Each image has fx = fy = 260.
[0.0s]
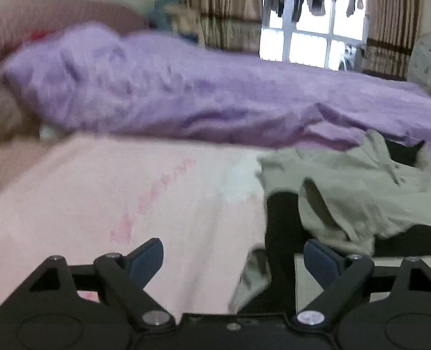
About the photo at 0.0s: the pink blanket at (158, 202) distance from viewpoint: 0.347 meters
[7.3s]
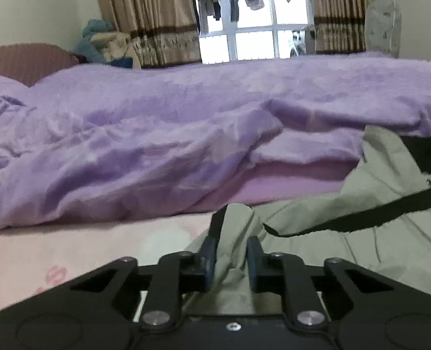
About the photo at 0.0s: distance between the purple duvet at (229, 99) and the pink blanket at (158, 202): 0.300 meters
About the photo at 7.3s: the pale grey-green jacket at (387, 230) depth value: 0.161 meters
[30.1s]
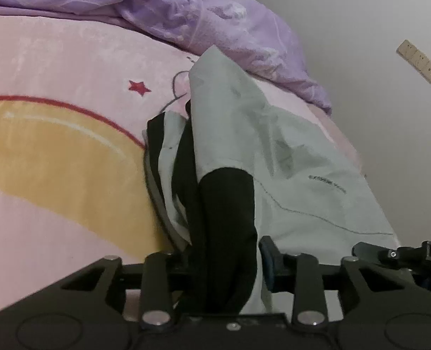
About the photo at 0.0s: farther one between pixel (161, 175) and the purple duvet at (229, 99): the purple duvet at (229, 99)
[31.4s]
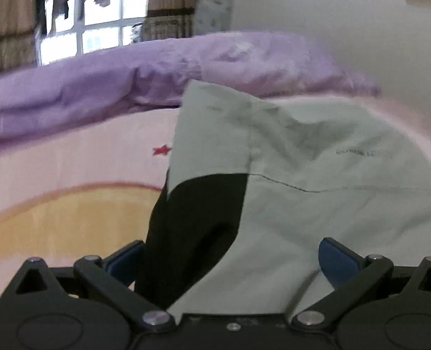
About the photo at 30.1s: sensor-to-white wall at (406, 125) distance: 1.007 meters
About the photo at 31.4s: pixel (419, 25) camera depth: 0.792 meters
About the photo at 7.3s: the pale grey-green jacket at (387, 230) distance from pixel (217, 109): 0.304 meters
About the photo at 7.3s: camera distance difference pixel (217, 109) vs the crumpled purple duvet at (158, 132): 0.080 meters
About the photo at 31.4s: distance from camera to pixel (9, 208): 0.189 meters
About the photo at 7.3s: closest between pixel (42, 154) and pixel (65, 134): pixel (42, 154)
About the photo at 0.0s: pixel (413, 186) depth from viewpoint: 0.357 meters
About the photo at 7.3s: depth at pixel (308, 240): 0.171 meters
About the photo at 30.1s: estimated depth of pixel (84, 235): 0.114 meters
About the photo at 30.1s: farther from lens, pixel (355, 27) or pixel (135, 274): pixel (355, 27)
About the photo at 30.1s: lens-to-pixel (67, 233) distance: 0.108 meters
